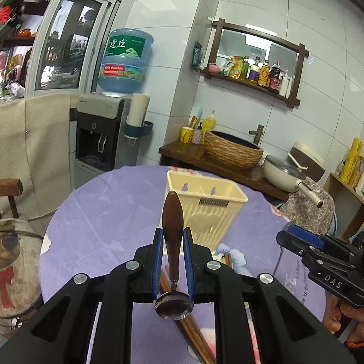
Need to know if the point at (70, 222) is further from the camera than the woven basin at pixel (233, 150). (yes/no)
no
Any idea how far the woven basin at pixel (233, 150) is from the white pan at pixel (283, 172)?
11.8 inches
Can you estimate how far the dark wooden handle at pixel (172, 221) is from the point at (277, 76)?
49.9 inches
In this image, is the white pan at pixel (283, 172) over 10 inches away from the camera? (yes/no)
yes
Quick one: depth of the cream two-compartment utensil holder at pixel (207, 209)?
11.1 inches
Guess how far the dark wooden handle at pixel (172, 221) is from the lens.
4.4 inches
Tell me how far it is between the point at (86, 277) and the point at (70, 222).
13.2 inches
